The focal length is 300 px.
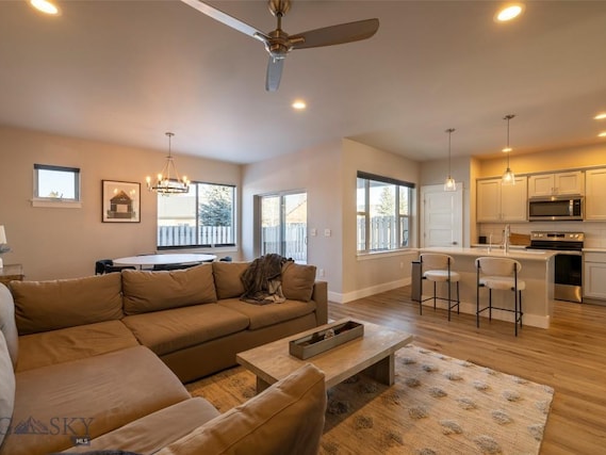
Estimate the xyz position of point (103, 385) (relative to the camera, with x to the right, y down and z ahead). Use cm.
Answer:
(-101, 80, 153)

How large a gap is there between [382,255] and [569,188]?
3414mm

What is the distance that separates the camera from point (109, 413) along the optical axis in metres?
1.30

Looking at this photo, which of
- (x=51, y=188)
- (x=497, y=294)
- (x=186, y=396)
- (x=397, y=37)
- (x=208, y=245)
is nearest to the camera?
(x=186, y=396)

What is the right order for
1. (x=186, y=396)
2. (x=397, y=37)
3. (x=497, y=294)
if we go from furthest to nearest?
1. (x=497, y=294)
2. (x=397, y=37)
3. (x=186, y=396)

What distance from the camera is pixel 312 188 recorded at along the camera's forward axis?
5319mm

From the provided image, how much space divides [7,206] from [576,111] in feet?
25.6

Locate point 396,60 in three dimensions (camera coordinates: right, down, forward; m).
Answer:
(0.81, -1.44, 2.58)

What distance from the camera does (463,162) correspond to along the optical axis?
606 cm

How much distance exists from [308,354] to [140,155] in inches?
203

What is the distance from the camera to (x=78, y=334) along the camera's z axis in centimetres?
220

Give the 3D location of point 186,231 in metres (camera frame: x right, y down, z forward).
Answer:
(-2.43, 0.09, 6.33)

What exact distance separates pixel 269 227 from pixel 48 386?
17.0 feet

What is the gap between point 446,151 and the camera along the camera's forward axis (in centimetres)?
580

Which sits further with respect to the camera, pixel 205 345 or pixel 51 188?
pixel 51 188

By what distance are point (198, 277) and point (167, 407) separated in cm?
178

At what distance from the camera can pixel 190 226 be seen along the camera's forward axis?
638 centimetres

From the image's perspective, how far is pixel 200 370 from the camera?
244 cm

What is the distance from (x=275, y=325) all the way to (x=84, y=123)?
387 centimetres

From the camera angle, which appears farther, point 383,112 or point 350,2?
point 383,112

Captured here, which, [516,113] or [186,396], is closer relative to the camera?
[186,396]

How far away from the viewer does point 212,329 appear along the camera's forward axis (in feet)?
8.11

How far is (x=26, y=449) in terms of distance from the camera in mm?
1090
